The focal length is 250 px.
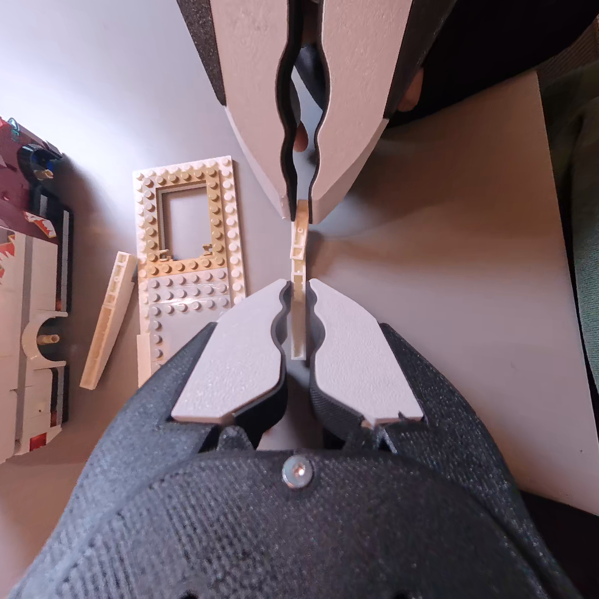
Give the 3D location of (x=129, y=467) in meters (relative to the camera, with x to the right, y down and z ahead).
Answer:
(-0.036, 0.036, 0.054)

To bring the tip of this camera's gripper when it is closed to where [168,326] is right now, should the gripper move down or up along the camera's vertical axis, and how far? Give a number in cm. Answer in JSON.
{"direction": "down", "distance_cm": 2.5}

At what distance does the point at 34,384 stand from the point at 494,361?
0.244m

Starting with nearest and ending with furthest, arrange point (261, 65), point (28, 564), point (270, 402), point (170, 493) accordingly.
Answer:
1. point (170, 493)
2. point (270, 402)
3. point (261, 65)
4. point (28, 564)

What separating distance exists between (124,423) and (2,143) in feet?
0.589

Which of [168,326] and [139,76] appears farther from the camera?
[139,76]

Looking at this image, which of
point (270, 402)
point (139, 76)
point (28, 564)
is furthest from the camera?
point (139, 76)

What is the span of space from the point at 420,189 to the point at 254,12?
0.114 meters

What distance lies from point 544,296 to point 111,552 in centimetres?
19.5

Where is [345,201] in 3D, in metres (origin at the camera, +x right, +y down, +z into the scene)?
(0.028, -0.060, 0.153)

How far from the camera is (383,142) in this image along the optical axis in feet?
0.512

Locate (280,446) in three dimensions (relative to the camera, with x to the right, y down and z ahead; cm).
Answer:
(-1.1, 8.0, 13.7)

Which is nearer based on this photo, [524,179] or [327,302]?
[327,302]

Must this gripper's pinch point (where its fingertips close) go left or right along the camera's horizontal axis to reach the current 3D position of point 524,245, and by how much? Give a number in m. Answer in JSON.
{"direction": "right", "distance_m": 0.127}

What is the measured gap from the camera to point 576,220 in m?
0.130

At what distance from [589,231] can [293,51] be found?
0.159 metres

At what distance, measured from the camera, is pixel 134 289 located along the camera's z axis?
0.157 meters

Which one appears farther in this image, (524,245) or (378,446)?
(524,245)

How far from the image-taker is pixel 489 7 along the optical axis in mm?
139

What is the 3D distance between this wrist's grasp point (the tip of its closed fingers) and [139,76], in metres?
0.186

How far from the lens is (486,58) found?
5.55 inches

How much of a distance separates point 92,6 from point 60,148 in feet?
0.376

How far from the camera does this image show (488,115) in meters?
0.153

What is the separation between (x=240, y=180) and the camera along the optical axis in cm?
16.0

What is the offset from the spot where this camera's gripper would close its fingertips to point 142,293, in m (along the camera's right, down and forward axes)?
(-0.094, 0.006, 0.007)

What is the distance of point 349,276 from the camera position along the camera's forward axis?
0.147 meters

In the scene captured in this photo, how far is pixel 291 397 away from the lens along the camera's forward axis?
0.460 ft
